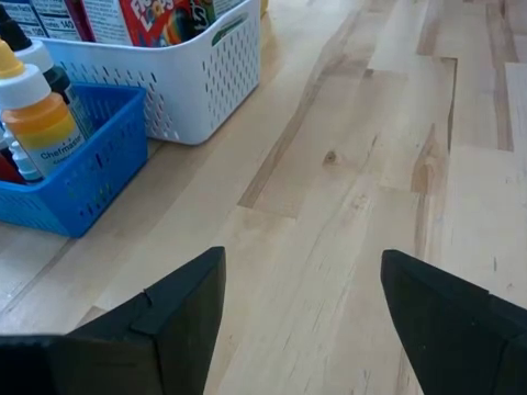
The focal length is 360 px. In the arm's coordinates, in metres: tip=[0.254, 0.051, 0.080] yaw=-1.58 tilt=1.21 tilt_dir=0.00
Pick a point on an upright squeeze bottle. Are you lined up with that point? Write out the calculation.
Upright squeeze bottle: pixel (31, 104)
Going straight down, the gripper lands at: (303, 376)
Offset right in the picture ≈ -0.146 m
Offset up in the picture ≈ 0.116 m
Picture right, in the arm's axes = (cos(yaw), sin(yaw)) = (cos(-1.58), sin(-1.58)) = (-0.009, -1.000)
Picture up, in the arm's axes = (-sin(yaw), cos(yaw)) = (1.000, -0.009)
Move = offset right * picture right + offset up * picture up = -0.146 * (-0.009, -1.000) + 0.116 * (1.000, -0.009) = (0.117, 0.145) m
New position = tip + move = (0.254, 0.051) + (0.117, 0.145) = (0.371, 0.196) m
Distance to move = sqrt(0.117^2 + 0.145^2) = 0.186 m
Lined up (within 0.02 m)? 0.186 >= 0.02, so no
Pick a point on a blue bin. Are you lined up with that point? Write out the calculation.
Blue bin: pixel (82, 188)
Going straight down, the gripper lands at: (303, 376)
Offset right in the picture ≈ -0.129 m
Offset up in the picture ≈ 0.100 m
Picture right, in the arm's axes = (cos(yaw), sin(yaw)) = (cos(-1.58), sin(-1.58)) = (-0.009, -1.000)
Picture up, in the arm's axes = (-sin(yaw), cos(yaw)) = (1.000, -0.009)
Move = offset right * picture right + offset up * picture up = -0.129 * (-0.009, -1.000) + 0.100 * (1.000, -0.009) = (0.101, 0.128) m
New position = tip + move = (0.254, 0.051) + (0.101, 0.128) = (0.355, 0.179) m
Distance to move = sqrt(0.101^2 + 0.128^2) = 0.163 m
Lined up (within 0.02 m)? 0.163 >= 0.02, so no
